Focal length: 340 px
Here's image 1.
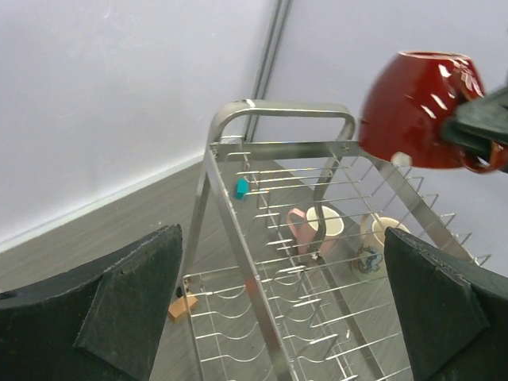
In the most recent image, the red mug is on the right.
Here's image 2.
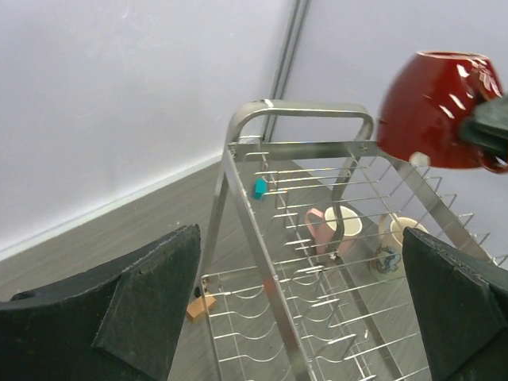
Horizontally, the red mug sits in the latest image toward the right.
